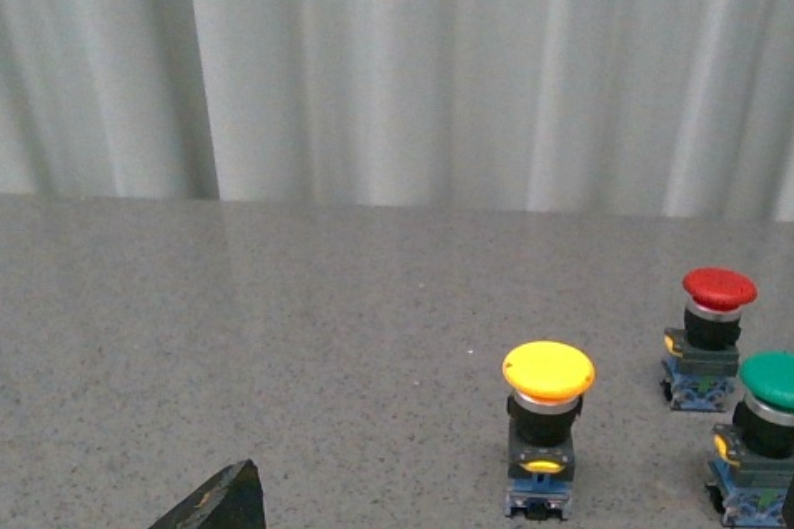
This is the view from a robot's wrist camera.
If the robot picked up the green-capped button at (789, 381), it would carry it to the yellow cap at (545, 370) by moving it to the left in the frame.
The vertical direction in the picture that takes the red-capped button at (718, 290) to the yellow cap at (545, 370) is down.
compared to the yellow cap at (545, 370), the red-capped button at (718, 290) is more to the right in this shot.
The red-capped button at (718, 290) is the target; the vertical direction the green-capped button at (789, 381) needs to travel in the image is up.
